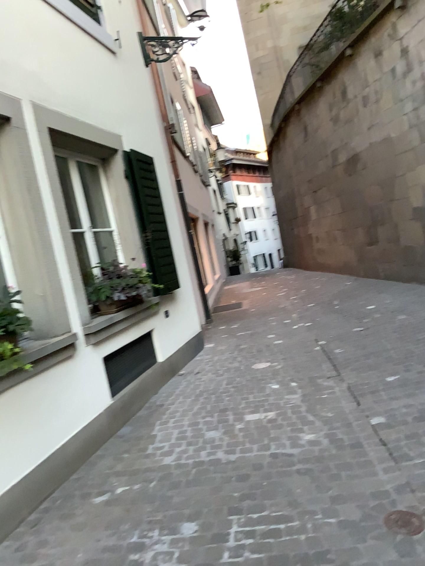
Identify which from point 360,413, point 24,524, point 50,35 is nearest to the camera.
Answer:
point 24,524

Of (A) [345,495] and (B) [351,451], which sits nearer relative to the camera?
(A) [345,495]

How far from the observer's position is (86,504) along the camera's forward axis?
2.68 metres

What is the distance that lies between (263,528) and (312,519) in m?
0.23

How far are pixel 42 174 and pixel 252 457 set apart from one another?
95.3 inches

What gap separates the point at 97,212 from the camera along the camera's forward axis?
4.50 m

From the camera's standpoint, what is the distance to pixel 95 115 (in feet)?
14.8

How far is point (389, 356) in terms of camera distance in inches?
173

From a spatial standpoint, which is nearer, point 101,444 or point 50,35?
point 101,444

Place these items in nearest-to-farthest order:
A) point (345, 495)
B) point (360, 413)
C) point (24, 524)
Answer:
1. point (345, 495)
2. point (24, 524)
3. point (360, 413)

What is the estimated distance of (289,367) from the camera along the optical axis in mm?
4691

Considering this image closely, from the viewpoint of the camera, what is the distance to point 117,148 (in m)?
4.88

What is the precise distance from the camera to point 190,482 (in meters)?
2.75

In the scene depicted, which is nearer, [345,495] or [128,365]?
[345,495]

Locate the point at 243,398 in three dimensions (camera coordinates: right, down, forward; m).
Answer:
(0.27, 1.04, 4.03)

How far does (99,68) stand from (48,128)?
1560 mm

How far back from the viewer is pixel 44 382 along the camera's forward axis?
3049 millimetres

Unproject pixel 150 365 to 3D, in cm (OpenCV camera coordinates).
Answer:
(-62, 89, 477)

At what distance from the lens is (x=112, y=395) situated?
3934 mm

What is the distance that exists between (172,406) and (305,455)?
1502 mm

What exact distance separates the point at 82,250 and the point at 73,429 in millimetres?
1601

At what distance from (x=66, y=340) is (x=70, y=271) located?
0.66 metres

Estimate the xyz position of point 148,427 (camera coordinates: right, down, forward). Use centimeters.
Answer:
(-49, 117, 368)
